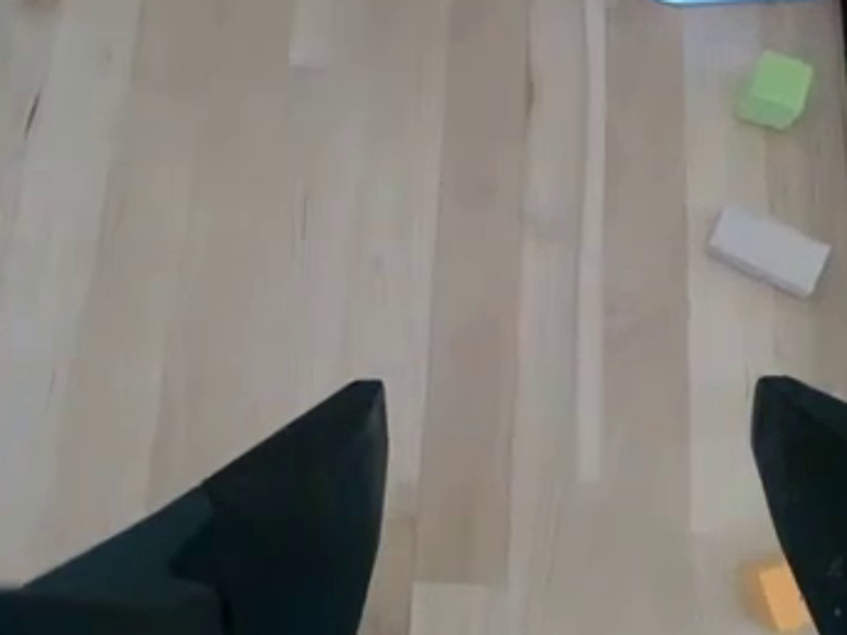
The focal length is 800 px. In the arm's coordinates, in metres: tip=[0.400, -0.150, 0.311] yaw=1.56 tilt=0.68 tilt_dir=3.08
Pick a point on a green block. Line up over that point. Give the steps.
Green block: pixel (774, 90)
Where the gripper would land: (478, 515)
Error right in the image: about 0.165 m
Error up in the image: about 0.229 m
Image right, in the arm's axes = (cos(yaw), sin(yaw)) = (cos(1.56), sin(1.56)) = (0.011, 1.000)
Image up, in the arm's axes = (-sin(yaw), cos(yaw)) = (-1.000, 0.011)
Move = error right * image right + error up * image up = 0.165 * (0.011, 1.000) + 0.229 * (-1.000, 0.011) = (-0.227, 0.168) m
Target = tip + move = (0.400, -0.150) + (-0.227, 0.168) = (0.173, 0.018) m
Length of the move = sqrt((-0.227)^2 + 0.168^2) = 0.282 m
Lined up before the move (within 0.02 m)? 0.282 >= 0.02, so no
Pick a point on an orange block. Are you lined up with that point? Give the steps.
Orange block: pixel (774, 601)
Where the gripper would land: (478, 515)
Error right in the image: about 0.144 m
Error up in the image: about -0.041 m
Image right, in the arm's axes = (cos(yaw), sin(yaw)) = (cos(1.56), sin(1.56)) = (0.011, 1.000)
Image up, in the arm's axes = (-sin(yaw), cos(yaw)) = (-1.000, 0.011)
Move = error right * image right + error up * image up = 0.144 * (0.011, 1.000) + (-0.041) * (-1.000, 0.011) = (0.043, 0.144) m
Target = tip + move = (0.400, -0.150) + (0.043, 0.144) = (0.443, -0.006) m
Length of the move = sqrt(0.043^2 + 0.144^2) = 0.150 m
Lined up (within 0.02 m)? 0.150 >= 0.02, so no
